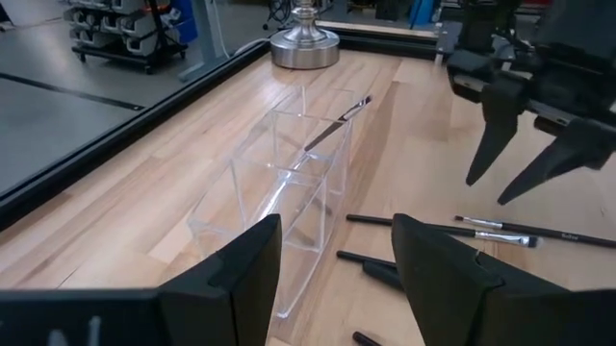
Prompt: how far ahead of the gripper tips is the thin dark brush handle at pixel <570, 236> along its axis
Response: 12 cm

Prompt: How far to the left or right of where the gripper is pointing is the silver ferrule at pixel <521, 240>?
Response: right: 16 cm

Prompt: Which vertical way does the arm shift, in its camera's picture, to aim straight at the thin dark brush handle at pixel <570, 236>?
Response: down

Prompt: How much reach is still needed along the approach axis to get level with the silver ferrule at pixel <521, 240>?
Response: 12 cm

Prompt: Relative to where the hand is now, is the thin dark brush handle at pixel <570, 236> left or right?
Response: right

